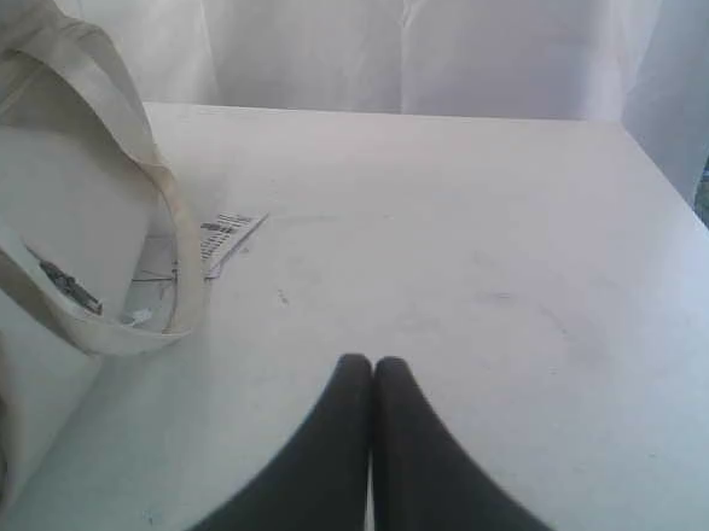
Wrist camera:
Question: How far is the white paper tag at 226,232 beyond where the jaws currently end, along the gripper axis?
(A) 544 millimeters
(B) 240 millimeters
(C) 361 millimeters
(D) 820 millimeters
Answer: C

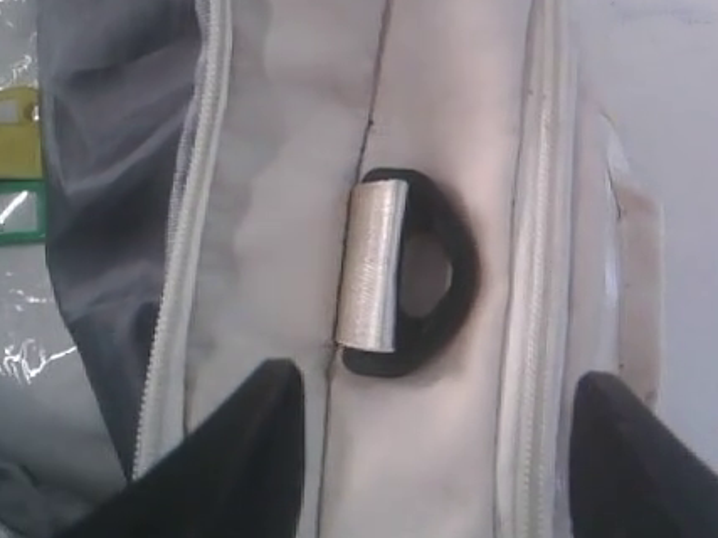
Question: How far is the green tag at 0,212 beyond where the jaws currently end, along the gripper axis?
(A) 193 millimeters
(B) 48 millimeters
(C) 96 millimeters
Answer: A

